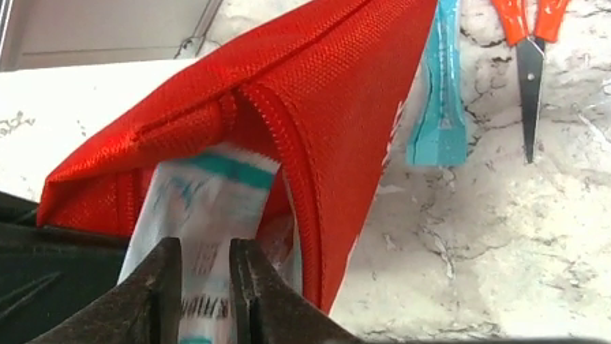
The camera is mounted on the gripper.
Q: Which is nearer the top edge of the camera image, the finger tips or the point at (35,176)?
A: The point at (35,176)
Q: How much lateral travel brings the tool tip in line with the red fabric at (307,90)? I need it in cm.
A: Right 2.5 cm
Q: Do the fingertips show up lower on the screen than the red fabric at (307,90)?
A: Yes
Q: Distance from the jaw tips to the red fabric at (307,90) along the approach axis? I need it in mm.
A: Approx. 14 mm
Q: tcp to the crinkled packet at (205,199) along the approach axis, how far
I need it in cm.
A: Approx. 0.7 cm
